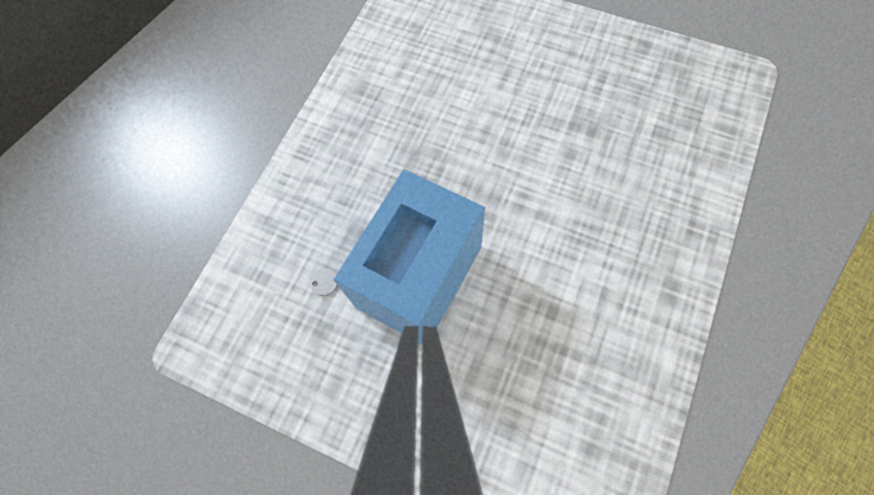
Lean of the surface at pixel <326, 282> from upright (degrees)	90°
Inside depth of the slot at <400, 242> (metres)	0.011 m
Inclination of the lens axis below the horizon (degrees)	69°
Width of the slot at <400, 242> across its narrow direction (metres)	0.023 m
